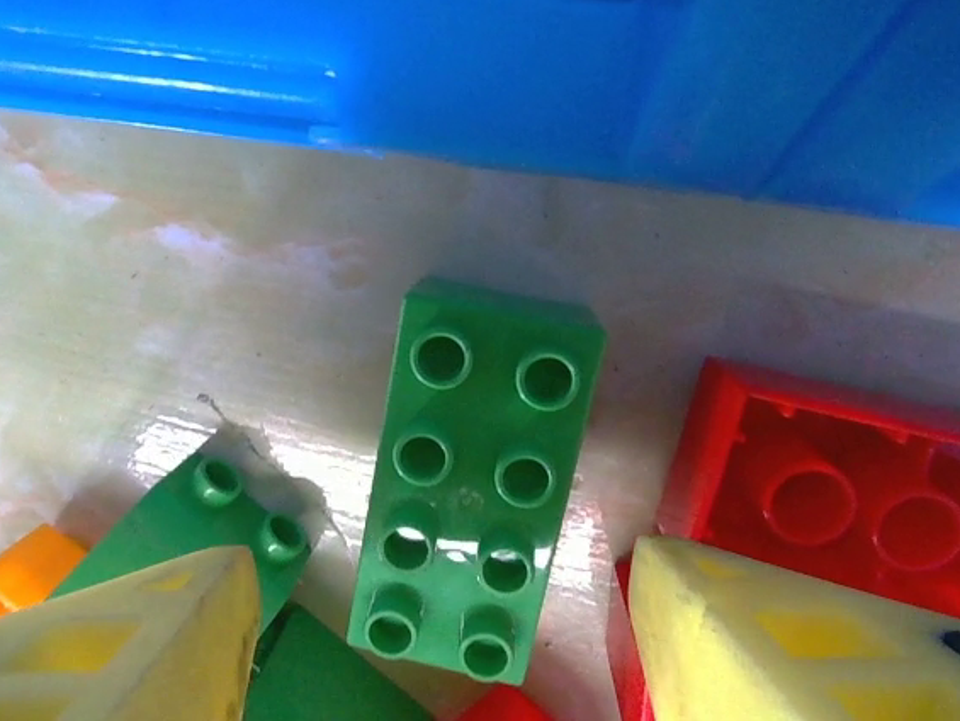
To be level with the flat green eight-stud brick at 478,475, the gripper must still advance 16 mm.
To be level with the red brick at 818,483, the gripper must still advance 11 mm.
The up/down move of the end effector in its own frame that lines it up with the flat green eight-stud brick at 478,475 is 5 mm up.
